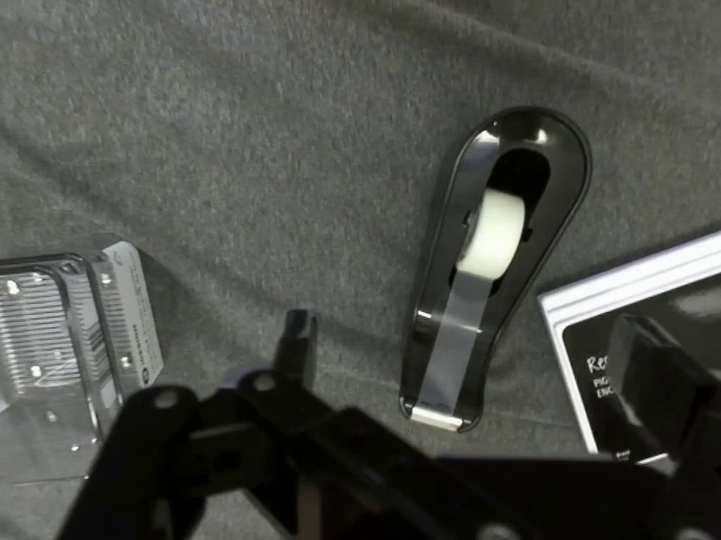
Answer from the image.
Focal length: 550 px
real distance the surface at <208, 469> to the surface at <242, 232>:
9.0 inches
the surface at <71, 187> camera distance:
12.7 inches
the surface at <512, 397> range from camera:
13.8 inches
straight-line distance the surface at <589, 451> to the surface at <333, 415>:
12.0 inches
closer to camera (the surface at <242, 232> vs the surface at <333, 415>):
the surface at <333, 415>
